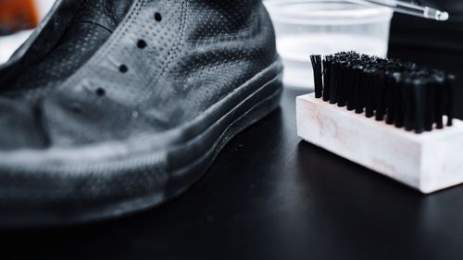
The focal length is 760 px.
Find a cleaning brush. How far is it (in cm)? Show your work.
Location: (386, 89)
Opposite edges: (314, 70), (453, 107)
Size in pixels = √((453 − 314)² + (107 − 70)²) = 144 px
Actual size ≈ 7.8 cm
Depth = focal length × actual size / size in pixels = 760 × 7.8 / 144 = 41.2 cm
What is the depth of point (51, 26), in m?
0.435
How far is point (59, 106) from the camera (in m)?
0.369
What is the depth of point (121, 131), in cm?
37.7
